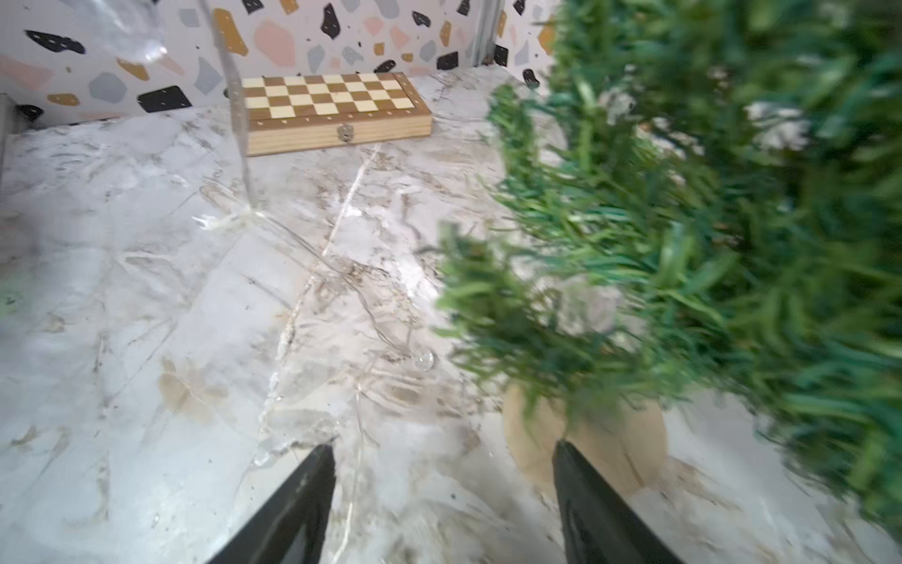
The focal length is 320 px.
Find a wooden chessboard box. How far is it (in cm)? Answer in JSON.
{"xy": [330, 110], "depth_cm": 39.7}
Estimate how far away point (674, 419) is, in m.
0.258
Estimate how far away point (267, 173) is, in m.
0.360
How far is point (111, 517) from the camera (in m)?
0.178
